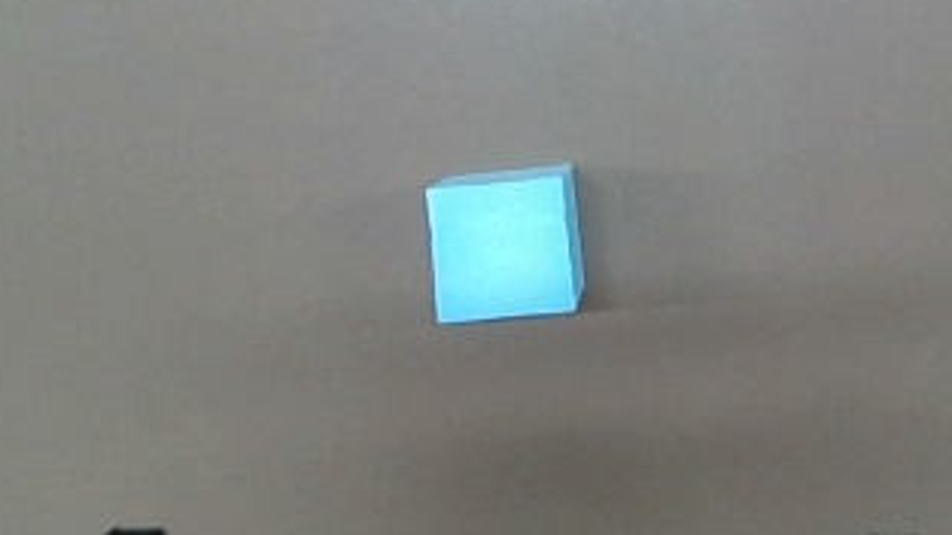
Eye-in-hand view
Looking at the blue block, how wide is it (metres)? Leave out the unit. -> 0.06
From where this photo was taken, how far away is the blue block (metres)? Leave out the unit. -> 0.51
